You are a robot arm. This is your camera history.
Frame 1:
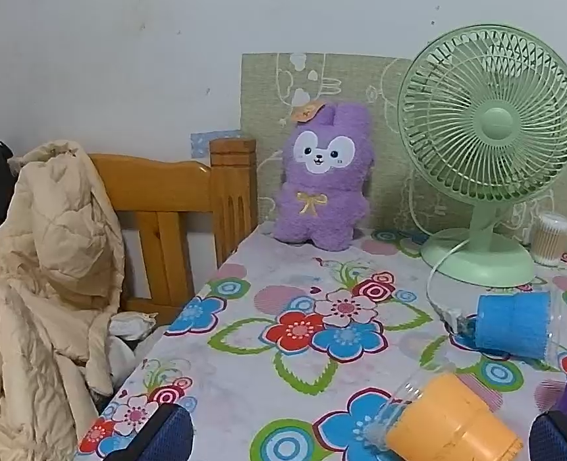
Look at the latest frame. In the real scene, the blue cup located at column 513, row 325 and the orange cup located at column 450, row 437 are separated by 17cm, point to point.
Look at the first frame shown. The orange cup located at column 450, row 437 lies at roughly 20cm from the camera.
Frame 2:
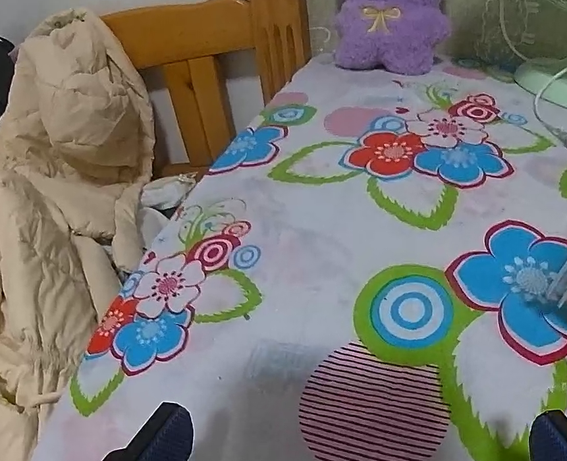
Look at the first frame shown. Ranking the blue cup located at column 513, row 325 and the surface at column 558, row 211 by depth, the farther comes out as the surface at column 558, row 211.
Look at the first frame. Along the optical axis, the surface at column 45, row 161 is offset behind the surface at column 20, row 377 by 36cm.
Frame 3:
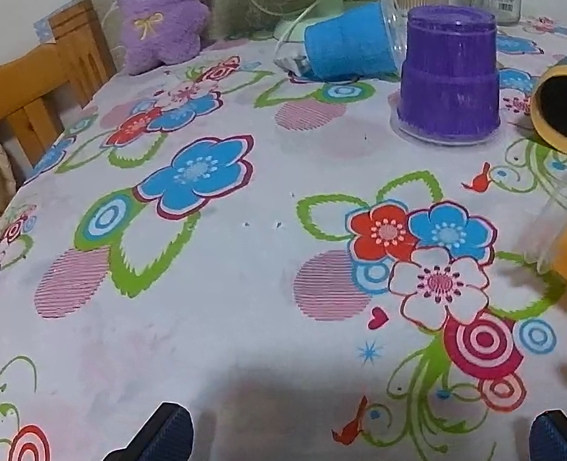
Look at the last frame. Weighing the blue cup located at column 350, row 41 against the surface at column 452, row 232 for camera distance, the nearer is the surface at column 452, row 232.
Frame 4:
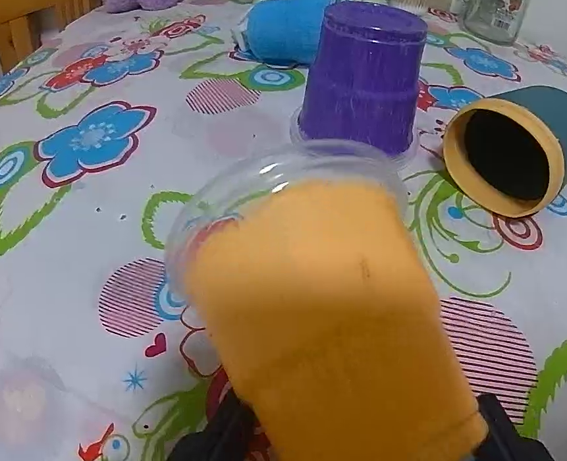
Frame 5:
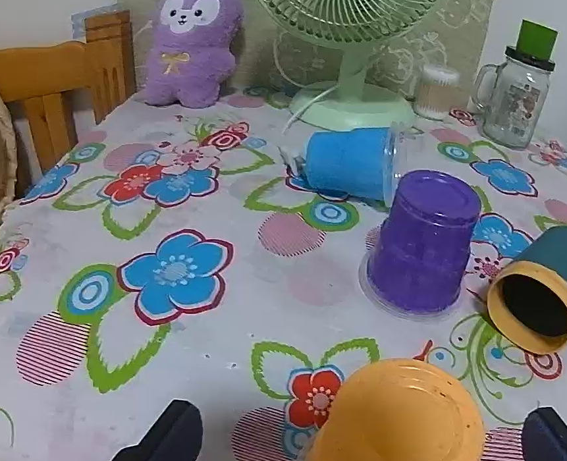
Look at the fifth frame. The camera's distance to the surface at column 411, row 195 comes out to 23cm.
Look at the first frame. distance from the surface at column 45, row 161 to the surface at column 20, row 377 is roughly 50cm
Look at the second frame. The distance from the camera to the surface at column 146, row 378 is 17cm.
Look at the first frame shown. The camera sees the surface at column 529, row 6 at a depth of 49cm.
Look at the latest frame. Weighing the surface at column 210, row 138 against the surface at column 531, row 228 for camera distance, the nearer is the surface at column 531, row 228.
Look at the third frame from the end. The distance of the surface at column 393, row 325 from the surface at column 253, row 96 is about 27cm.
